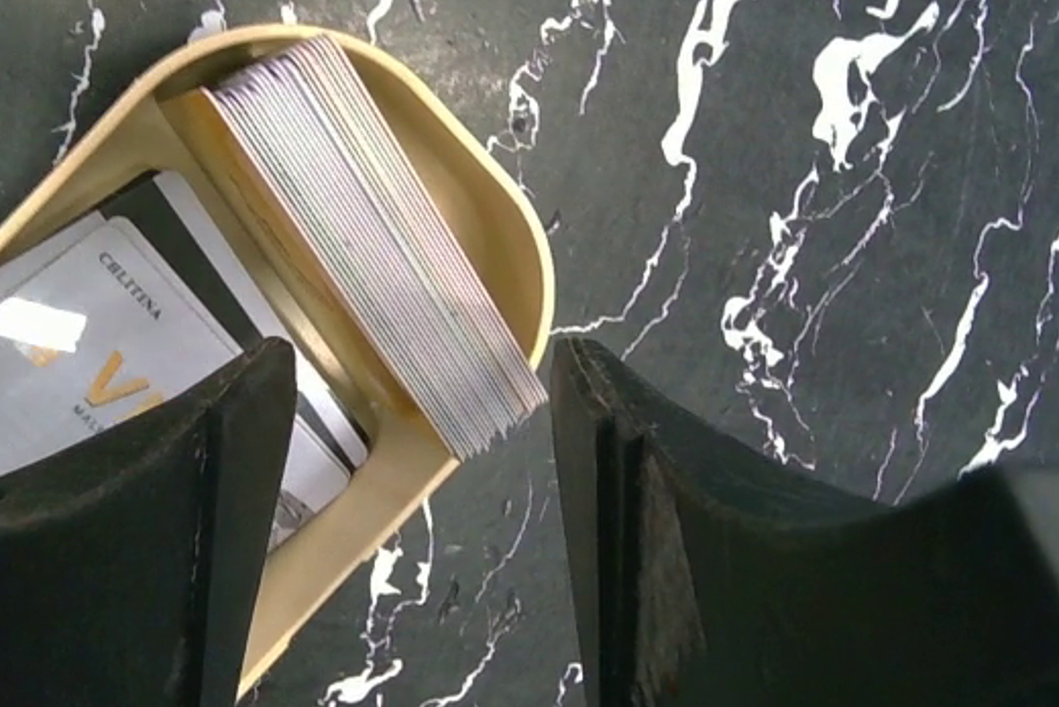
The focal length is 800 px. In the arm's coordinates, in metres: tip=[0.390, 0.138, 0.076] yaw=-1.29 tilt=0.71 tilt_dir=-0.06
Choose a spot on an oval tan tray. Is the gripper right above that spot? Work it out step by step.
Oval tan tray: pixel (149, 129)
Spot straight below the gripper: (418, 346)
Gap right in the image ~ -0.047 m
Gap up in the image ~ 0.038 m
Image right, in the arm's axes = (cos(yaw), sin(yaw)) = (cos(-1.29), sin(-1.29)) = (0.277, -0.961)
Image up, in the arm's axes = (-sin(yaw), cos(yaw)) = (0.961, 0.277)
Move = gap right * image right + gap up * image up = -0.047 * (0.277, -0.961) + 0.038 * (0.961, 0.277) = (0.023, 0.056) m
Goal = tip + move = (0.390, 0.138) + (0.023, 0.056) = (0.413, 0.194) m
Length of the move = sqrt(0.023**2 + 0.056**2) = 0.061 m
Lined up (within 0.02 m)? 0.061 >= 0.02, so no
